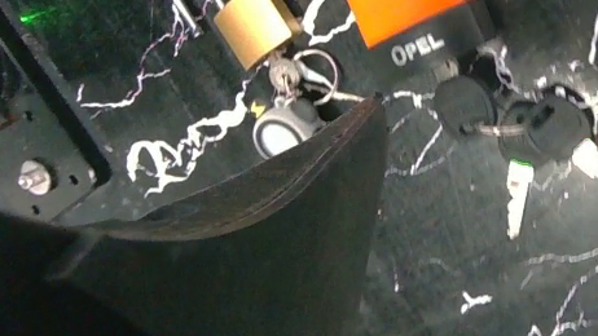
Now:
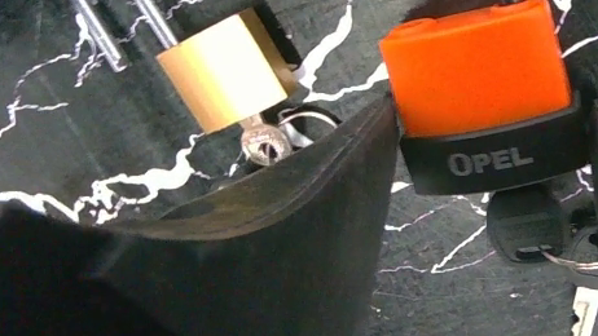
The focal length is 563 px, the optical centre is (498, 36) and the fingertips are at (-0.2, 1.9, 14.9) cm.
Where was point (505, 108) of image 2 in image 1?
[421, 8]
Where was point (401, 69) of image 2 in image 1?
out of view
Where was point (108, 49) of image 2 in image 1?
[190, 26]
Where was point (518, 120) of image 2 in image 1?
[429, 15]
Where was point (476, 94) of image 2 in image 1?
[396, 4]
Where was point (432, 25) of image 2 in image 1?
out of view
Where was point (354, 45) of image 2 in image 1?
out of view
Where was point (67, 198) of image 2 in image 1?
[173, 142]
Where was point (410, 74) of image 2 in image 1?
[362, 0]
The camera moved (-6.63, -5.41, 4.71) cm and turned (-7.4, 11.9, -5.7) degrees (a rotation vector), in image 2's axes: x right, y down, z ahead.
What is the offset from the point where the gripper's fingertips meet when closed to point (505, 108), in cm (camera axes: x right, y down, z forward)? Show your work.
Match in image 1: (421, 8)
Lens distortion: small
Corrected for the turn = (421, 8) rotated by (7.4, -11.9, 5.7) degrees = (301, -84)
Shift in x = 301 - 505 = -204 px
Pixels from centre = 301 - 498 = -197 px
Depth = (focal length · move right - pixels from centre · move ahead) / shift = (563 · (-6.63) - (-197) · 4.71) / (-204) = (-3732.69 - (-927.87)) / (-204) = -2804.82 / (-204) = 13.7 cm
Right of the camera = (x - centre x) · depth / focal length = (505 - 498) · 13.7 / 563 = 0.2 cm
Down from the camera = (y - centre y) · depth / focal length = (108 - 36) · 13.7 / 563 = 1.8 cm
From the fingertips = (right, down, depth) - fingertips = (0.2, 1.8, 13.7) - (-0.2, 1.9, 14.9) = (0.4, -0.1, -1.2) cm
Between the fingers? maybe
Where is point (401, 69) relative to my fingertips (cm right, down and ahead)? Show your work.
Match in image 1: out of view, so can't triangulate
Depth ≈ 13.5 cm
Right of the camera = (x - centre x) · depth / focal length = (401 - 498) · 13.5 / 563 = -2.3 cm
Down from the camera = (y - centre y) · depth / focal length = (69 - 36) · 13.5 / 563 = 0.8 cm
From the fingertips = (right, down, depth) - fingertips = (-2.3, 0.8, 13.5) - (-0.2, 1.9, 14.9) = (-2.1, -1.1, -1.4) cm
Between the fingers? no
